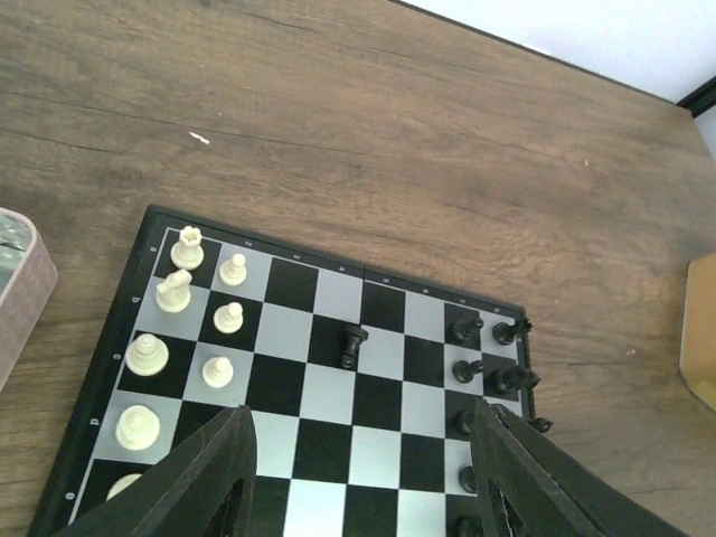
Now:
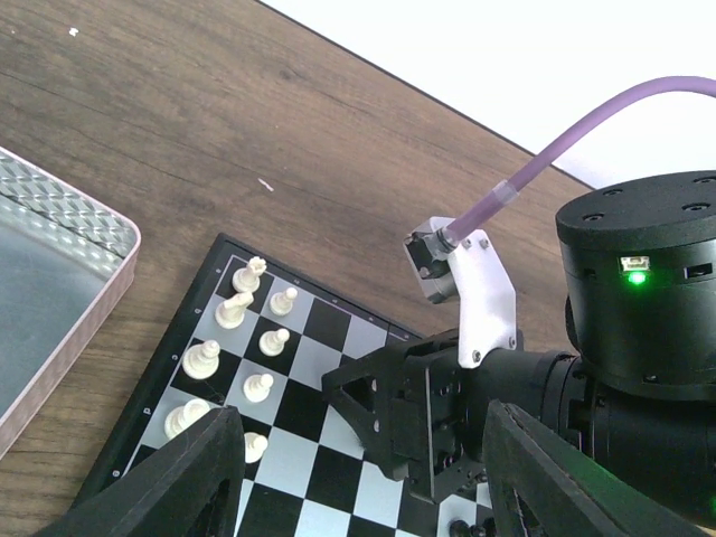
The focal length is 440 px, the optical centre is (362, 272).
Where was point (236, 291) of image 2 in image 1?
[177, 268]
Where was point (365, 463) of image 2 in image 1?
[355, 428]
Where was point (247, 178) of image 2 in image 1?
[176, 134]
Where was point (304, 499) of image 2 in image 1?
[291, 479]
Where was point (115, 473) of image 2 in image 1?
[69, 496]
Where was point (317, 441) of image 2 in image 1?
[297, 415]
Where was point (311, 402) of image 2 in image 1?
[284, 374]
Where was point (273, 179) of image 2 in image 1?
[207, 130]
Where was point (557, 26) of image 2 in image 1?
out of view
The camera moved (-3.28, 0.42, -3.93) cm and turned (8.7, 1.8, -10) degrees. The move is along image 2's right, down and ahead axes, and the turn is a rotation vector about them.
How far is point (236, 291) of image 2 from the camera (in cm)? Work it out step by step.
In image 1: (177, 268)
Lens distortion: small
Without the rotation = (177, 268) rotated by (-8.7, -1.8, 10) degrees = (157, 301)
Parallax in x = 157 - 236 = -79 px
Pixels from centre = 157 - 362 = -205 px
Depth = (focal length * move right - pixels from centre * move ahead) / parallax = (440 * (-3.28) - (-205) * (-3.93)) / (-79) = (-1443.2 - 805.65) / (-79) = -2248.85 / (-79) = 28.5 cm
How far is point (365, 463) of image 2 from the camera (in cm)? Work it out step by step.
In image 1: (355, 428)
Lens distortion: small
Without the rotation = (355, 428) rotated by (-8.7, -1.8, 10) degrees = (305, 503)
Parallax in x = 305 - 365 = -60 px
Pixels from centre = 305 - 362 = -57 px
Depth = (focal length * move right - pixels from centre * move ahead) / parallax = (440 * (-3.28) - (-57) * (-3.93)) / (-60) = (-1443.2 - 224.01) / (-60) = -1667.21 / (-60) = 27.8 cm
